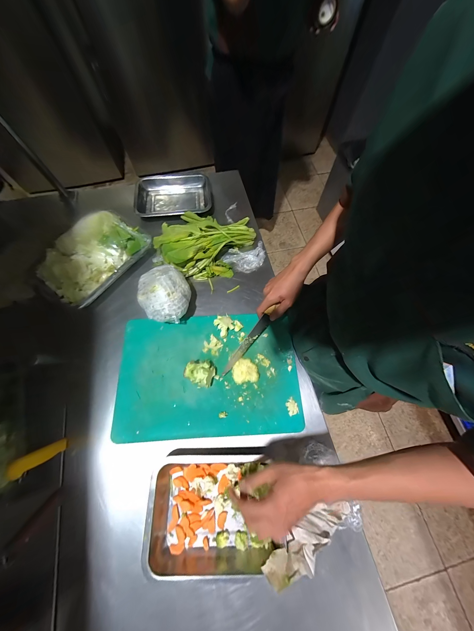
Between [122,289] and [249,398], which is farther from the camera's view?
[122,289]

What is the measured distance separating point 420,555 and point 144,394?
5.298 feet

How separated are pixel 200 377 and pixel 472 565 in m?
1.742

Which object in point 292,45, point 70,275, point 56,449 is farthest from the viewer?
point 292,45

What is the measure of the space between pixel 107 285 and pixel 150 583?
2.136 ft

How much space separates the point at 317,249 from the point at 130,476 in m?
0.662

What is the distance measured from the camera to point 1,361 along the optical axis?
0.463 m

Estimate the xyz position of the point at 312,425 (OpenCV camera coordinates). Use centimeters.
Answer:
(18.1, 26.5, 49.0)

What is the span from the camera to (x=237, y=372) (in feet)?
1.623

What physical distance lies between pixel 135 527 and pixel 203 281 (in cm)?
59.1

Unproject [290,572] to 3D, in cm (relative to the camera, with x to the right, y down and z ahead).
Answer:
(9.8, 46.9, 37.1)

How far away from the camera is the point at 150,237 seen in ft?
1.994

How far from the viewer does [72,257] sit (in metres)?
0.559

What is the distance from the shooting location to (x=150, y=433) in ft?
1.520

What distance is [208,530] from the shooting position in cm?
41.1

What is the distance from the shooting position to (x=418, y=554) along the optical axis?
1022mm

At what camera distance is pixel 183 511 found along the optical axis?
0.423 meters

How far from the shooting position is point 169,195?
2.406ft

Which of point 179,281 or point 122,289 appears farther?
point 122,289

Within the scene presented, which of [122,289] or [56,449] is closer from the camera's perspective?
[56,449]

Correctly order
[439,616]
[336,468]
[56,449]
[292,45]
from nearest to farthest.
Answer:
[336,468]
[56,449]
[292,45]
[439,616]

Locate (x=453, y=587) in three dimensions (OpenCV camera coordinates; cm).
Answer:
(103.8, 130.9, 97.7)

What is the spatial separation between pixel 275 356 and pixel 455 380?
0.339 metres
